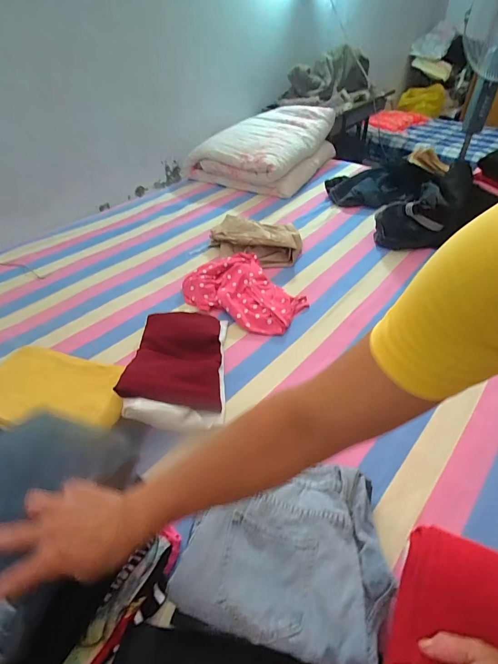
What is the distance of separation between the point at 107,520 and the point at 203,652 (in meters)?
0.244

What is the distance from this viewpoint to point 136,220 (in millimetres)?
1289

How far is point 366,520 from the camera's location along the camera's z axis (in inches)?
18.74

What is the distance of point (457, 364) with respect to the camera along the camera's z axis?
0.747ft

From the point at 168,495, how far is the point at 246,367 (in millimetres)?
455

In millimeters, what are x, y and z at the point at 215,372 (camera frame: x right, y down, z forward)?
(-69, 83, 701)

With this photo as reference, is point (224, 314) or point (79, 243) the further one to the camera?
point (79, 243)

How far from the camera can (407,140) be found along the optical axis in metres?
2.066

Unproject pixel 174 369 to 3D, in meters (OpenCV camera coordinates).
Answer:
(-0.149, 0.075, 0.678)

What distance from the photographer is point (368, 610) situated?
40.0cm

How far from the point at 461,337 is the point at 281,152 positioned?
135.5 centimetres

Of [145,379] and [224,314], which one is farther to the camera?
[224,314]

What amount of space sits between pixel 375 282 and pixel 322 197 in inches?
22.66

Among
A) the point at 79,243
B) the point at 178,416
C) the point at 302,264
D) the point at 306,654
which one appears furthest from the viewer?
the point at 79,243

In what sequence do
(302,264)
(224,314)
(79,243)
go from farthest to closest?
(79,243) > (302,264) > (224,314)

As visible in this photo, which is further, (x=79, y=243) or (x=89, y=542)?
(x=79, y=243)

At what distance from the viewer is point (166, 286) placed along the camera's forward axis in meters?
0.982

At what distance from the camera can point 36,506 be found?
0.339 metres

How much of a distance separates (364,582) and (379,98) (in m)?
2.309

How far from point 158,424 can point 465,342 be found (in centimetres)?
52.1

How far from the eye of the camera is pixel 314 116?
1.555 m

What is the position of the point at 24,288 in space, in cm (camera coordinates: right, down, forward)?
(-65.3, -12.8, 99.2)

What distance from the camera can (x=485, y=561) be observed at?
38.6cm
